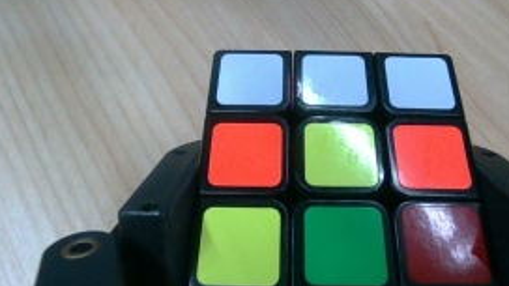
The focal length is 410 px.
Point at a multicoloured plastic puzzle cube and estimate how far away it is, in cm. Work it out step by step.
Location: (341, 243)
Edge pixels: (201, 191), (476, 191)
Apparent span = 476 - 201 = 275 px
Actual span ≈ 4.7 cm
Distance = focal length × actual span / apparent span = 410 × 4.7 / 275 = 7.0 cm
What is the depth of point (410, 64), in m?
0.08
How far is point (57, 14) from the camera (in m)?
0.17
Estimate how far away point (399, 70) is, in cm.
8.1
